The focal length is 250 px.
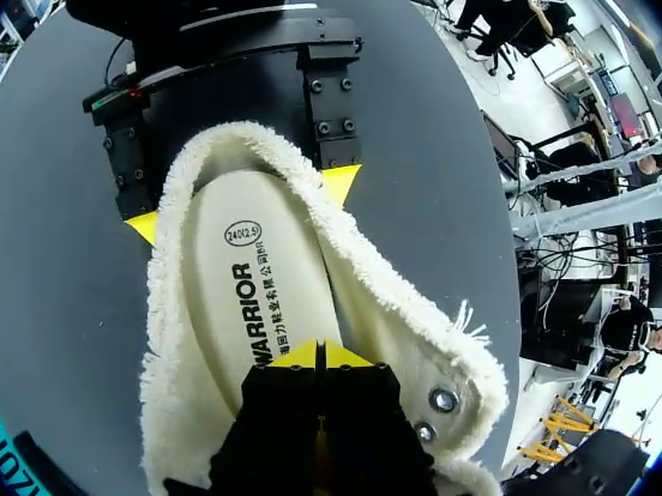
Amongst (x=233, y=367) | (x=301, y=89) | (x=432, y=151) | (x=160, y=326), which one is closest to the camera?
(x=160, y=326)

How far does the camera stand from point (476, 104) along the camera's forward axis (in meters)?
0.197

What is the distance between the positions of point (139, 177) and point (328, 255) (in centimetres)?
9.2

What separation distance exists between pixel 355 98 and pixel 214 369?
18.5 cm

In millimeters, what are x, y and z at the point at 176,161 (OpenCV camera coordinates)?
(-61, -35, 84)

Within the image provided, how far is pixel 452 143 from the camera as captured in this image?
17.9 centimetres

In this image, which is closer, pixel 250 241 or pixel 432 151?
pixel 250 241

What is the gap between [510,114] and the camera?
140.1 cm

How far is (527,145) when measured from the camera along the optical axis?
2.845ft

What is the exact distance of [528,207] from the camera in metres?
0.830

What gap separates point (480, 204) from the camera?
0.181 metres

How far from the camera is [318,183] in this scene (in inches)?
3.74

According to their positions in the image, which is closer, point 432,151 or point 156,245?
point 156,245

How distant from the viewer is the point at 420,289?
0.159 metres

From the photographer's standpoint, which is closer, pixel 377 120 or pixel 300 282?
pixel 300 282

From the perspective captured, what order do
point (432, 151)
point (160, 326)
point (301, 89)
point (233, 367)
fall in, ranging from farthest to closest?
point (432, 151) > point (301, 89) > point (233, 367) > point (160, 326)

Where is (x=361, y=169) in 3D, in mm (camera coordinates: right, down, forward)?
(19, -50, 154)

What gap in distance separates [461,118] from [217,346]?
0.249 m

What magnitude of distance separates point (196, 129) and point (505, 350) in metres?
0.303

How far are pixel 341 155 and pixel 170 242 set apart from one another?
79 millimetres

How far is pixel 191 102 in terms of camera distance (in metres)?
0.128

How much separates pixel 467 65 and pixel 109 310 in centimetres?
217.9

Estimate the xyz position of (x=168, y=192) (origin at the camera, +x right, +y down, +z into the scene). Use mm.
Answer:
(-62, -22, 81)
